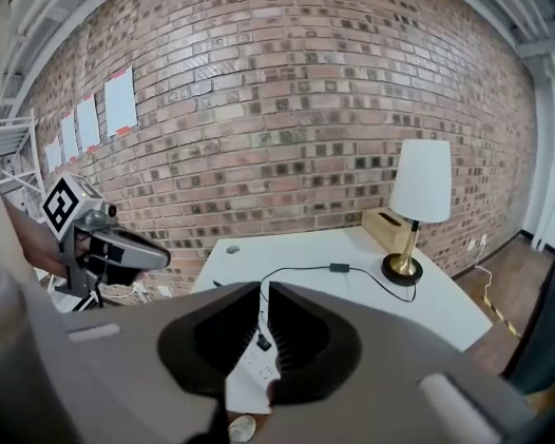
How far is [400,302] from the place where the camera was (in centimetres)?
34.4

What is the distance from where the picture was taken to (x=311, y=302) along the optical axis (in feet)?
0.279

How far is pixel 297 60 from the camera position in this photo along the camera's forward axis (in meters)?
0.416

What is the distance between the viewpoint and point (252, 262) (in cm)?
56.8

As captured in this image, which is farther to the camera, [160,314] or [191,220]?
[191,220]

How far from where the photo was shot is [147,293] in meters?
0.921

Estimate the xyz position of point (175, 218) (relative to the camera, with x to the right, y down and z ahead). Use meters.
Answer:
(-0.482, -0.007, 0.675)

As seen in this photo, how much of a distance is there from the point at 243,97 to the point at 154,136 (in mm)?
414

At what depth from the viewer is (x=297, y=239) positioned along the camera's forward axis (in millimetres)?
674

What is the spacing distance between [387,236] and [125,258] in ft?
2.282

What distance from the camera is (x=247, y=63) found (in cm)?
41.3

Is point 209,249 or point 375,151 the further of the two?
point 209,249

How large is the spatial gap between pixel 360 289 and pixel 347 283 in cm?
4.0

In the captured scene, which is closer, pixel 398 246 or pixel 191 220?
pixel 398 246

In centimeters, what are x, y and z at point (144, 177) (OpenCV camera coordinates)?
(-61.8, -19.2, 57.9)

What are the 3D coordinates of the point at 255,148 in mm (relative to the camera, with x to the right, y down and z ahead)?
(-80, -279, 559)

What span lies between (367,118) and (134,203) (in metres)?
1.146

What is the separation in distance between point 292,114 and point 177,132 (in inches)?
18.26

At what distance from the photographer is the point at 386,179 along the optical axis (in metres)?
0.630

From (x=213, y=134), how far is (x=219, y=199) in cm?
26.9

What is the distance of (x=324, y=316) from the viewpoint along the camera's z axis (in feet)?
0.227
